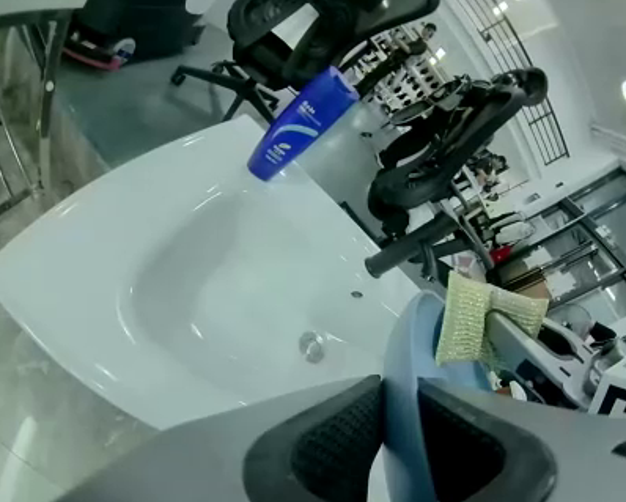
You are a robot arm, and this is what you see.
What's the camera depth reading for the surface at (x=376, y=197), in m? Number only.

0.91

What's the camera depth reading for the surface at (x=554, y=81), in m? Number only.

2.76

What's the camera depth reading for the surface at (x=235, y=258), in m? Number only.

0.31

